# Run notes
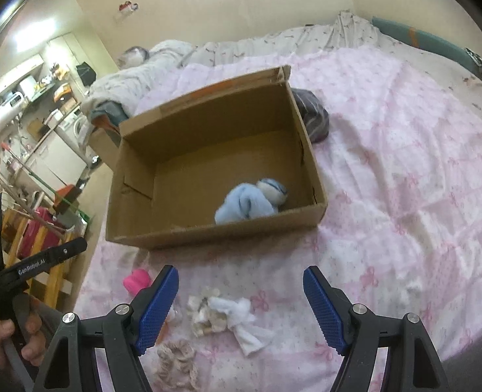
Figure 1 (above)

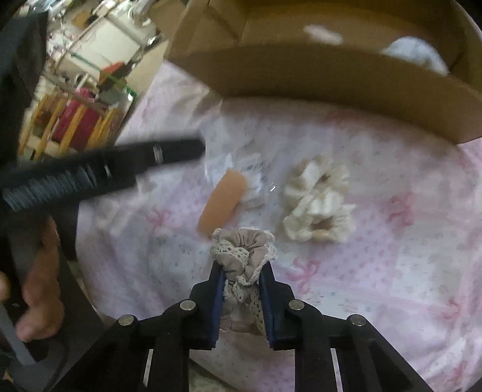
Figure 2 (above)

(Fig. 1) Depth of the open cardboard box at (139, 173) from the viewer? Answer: 0.334 m
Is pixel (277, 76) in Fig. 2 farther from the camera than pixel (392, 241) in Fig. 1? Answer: Nope
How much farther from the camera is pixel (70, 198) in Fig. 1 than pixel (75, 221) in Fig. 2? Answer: 1.077 m
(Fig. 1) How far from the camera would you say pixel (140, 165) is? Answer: 0.342 m
